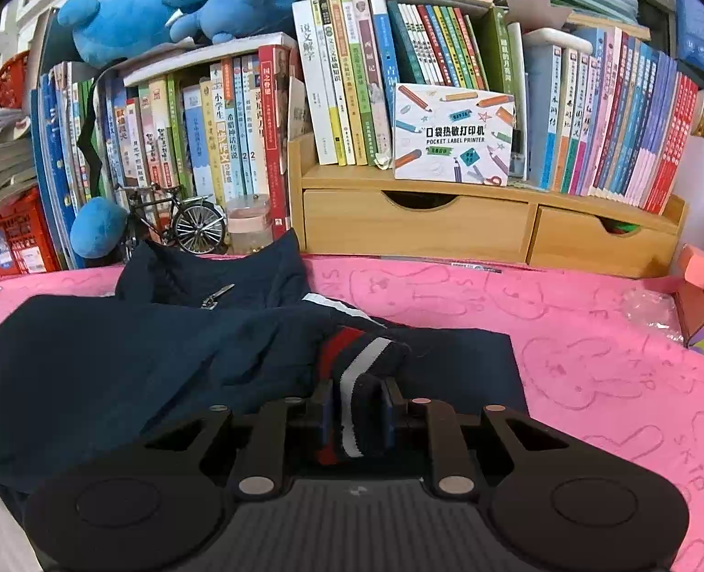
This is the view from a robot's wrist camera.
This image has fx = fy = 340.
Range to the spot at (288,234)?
11.4 in.

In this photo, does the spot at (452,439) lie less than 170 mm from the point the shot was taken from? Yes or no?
Yes.

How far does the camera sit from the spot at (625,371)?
8.0 in.

